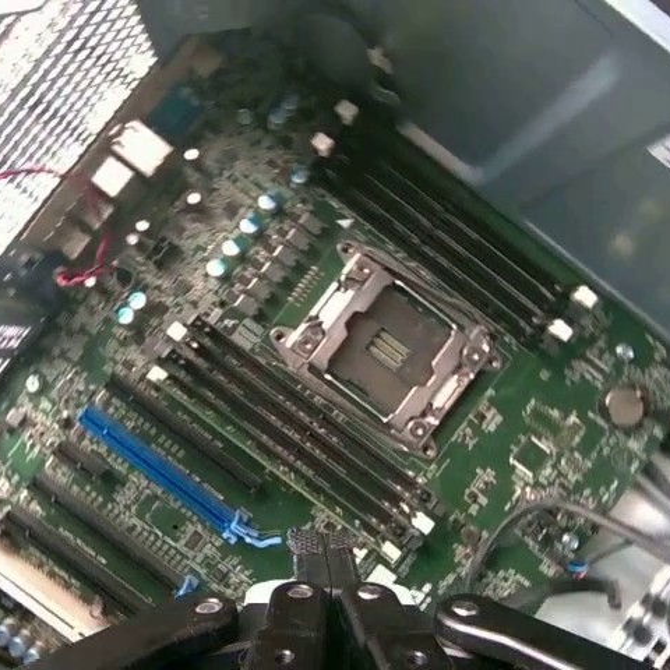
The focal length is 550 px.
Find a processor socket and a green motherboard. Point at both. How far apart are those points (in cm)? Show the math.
Processor socket: at (398, 355), depth ≈ 27.9 cm
Green motherboard: at (187, 352), depth ≈ 27.4 cm
Offset in the image plane ≈ 10.6 cm
Depth offset = 27.9 − 27.4 = 0.5 cm
Total distance = √(offset in the image plane² + depth offset²) = √(10.6² + 0.5²) = 10.6 cm
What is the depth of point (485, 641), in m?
0.084
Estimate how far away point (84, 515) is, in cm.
26.6
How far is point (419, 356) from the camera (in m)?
0.278
